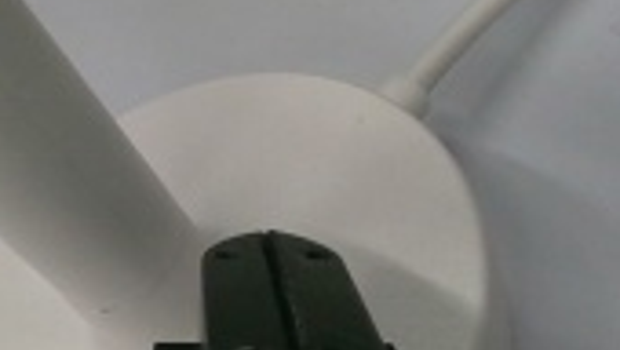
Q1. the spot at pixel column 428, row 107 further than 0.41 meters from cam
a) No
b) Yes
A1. a

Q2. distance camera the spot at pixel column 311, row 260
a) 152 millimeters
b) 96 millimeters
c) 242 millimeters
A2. b

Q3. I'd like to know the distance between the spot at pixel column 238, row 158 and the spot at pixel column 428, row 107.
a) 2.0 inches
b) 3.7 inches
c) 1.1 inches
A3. a

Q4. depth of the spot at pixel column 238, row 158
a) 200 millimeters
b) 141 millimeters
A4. b

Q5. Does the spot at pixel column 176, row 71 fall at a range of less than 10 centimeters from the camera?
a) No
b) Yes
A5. a

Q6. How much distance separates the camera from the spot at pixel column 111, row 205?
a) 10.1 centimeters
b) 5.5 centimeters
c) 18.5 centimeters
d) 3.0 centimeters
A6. a

